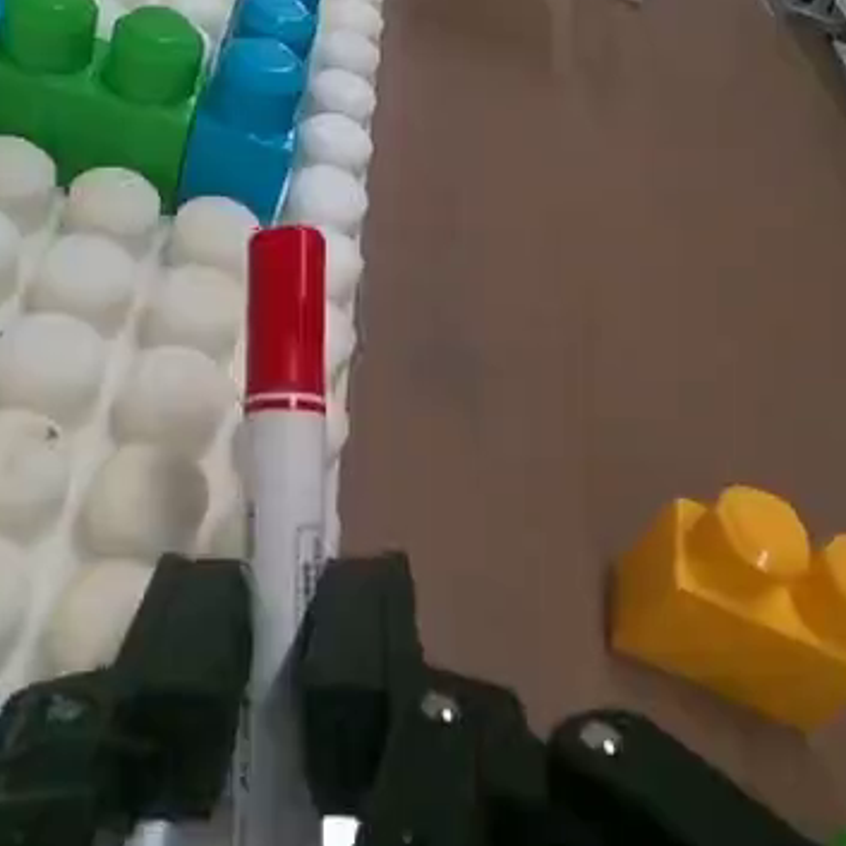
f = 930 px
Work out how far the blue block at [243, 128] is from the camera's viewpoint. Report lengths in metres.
About 0.274 metres
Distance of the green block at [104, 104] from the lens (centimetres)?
About 26.8 centimetres
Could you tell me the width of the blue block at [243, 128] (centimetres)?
About 3.0 centimetres
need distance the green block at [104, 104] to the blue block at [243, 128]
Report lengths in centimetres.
About 4.1 centimetres
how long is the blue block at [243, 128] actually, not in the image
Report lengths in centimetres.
About 4.8 centimetres
